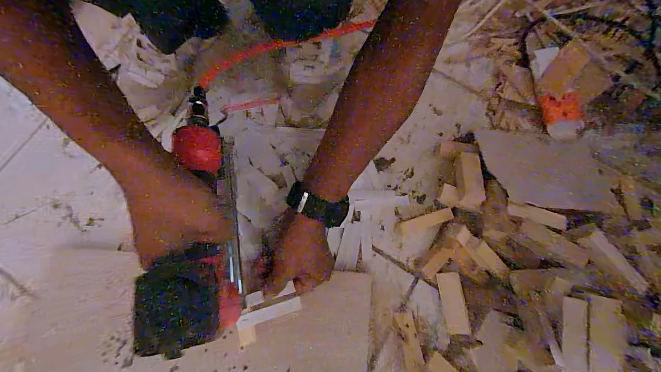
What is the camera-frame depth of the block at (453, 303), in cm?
39.4
